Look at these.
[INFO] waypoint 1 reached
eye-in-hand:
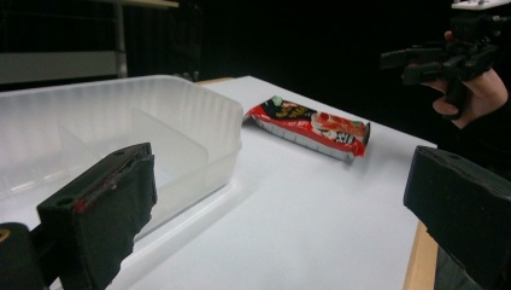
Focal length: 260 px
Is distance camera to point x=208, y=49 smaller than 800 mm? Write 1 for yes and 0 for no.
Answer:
0
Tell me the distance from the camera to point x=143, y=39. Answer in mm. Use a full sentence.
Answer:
The camera sees point x=143, y=39 at a depth of 2205 mm.
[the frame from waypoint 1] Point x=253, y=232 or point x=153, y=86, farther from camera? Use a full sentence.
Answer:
Comparing point x=253, y=232 with point x=153, y=86, the object at greater depth is point x=153, y=86.
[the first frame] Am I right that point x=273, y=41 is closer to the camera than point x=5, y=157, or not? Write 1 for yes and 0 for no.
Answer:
0
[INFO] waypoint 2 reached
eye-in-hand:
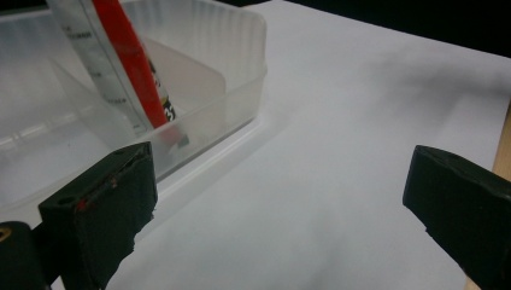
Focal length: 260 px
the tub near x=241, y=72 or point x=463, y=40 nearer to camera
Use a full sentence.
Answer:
Comparing how far the tub near x=241, y=72 and point x=463, y=40 are from the camera, the nearer is the tub near x=241, y=72.
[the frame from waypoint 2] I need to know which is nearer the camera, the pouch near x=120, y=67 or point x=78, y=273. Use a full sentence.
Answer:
When the pouch near x=120, y=67 and point x=78, y=273 are compared by distance to the camera, the closer is point x=78, y=273.
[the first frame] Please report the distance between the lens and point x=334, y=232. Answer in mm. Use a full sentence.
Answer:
The camera depth at point x=334, y=232 is 277 mm.
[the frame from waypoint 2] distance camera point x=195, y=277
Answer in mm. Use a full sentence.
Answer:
The camera sees point x=195, y=277 at a depth of 152 mm.
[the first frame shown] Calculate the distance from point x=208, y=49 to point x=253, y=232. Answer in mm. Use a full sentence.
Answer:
The distance separating point x=208, y=49 and point x=253, y=232 is roughly 1480 mm.
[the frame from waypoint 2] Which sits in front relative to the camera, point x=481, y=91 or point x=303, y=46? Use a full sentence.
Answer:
Looking at point x=481, y=91 and point x=303, y=46, the camera sits closer to point x=481, y=91.
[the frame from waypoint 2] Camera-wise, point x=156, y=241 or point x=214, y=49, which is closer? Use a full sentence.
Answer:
Of the two, point x=156, y=241 and point x=214, y=49, the one nearest the camera is point x=156, y=241.
